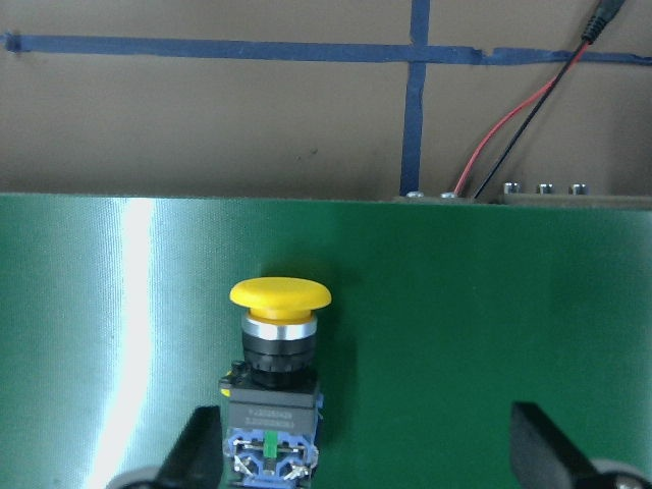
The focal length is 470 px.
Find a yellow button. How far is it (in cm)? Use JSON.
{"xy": [272, 297], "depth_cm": 18.2}
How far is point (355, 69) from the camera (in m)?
0.268
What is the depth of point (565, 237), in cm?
19.9
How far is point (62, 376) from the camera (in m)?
0.214
